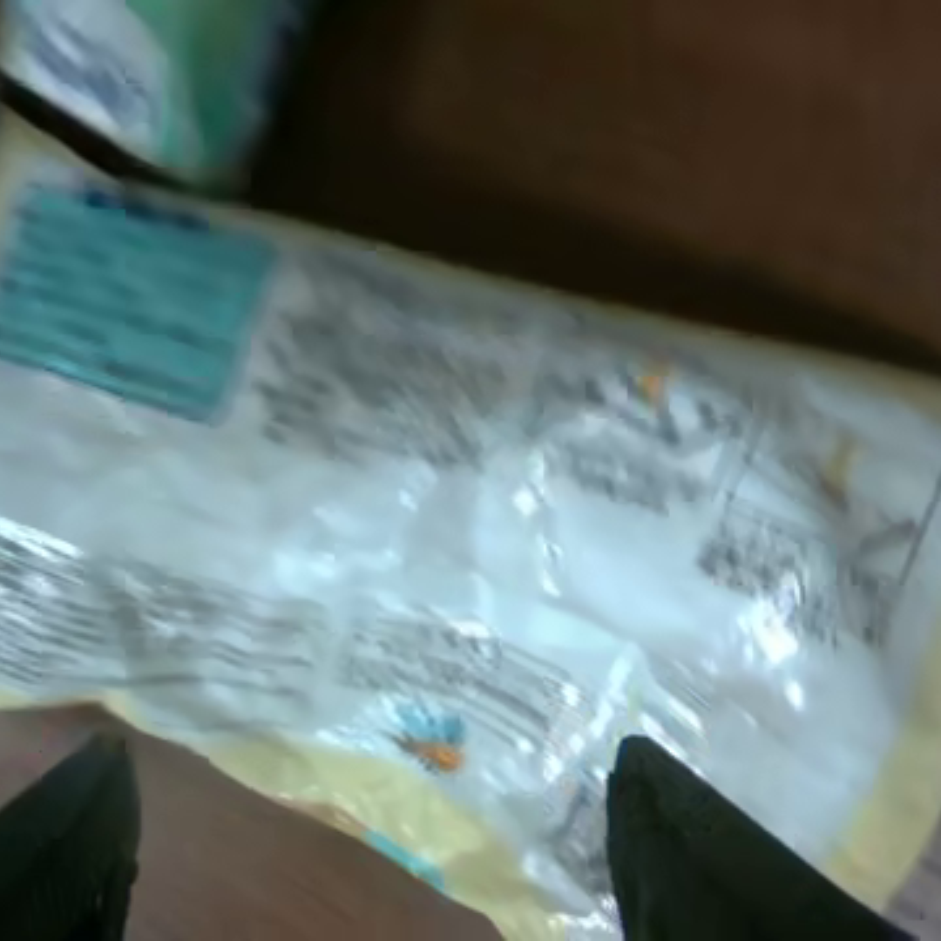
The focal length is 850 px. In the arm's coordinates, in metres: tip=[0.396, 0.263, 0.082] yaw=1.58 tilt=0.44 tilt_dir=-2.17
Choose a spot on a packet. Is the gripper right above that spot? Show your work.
Packet: pixel (458, 526)
Spot straight below the gripper: (480, 621)
Gap right in the image ≈ -0.004 m
Gap up in the image ≈ 0.017 m
Image right, in the arm's axes = (cos(yaw), sin(yaw)) = (cos(1.58), sin(1.58)) = (-0.009, 1.000)
Image up, in the arm's axes = (-sin(yaw), cos(yaw)) = (-1.000, -0.009)
Move = gap right × image right + gap up × image up = -0.004 × (-0.009, 1.000) + 0.017 × (-1.000, -0.009) = (-0.017, -0.004) m
Goal = tip + move = (0.396, 0.263) + (-0.017, -0.004) = (0.379, 0.259) m
Length of the move = √((-0.017)² + (-0.004)²) = 0.017 m
Lined up (within 0.02 m)? 0.017 < 0.02, so yes
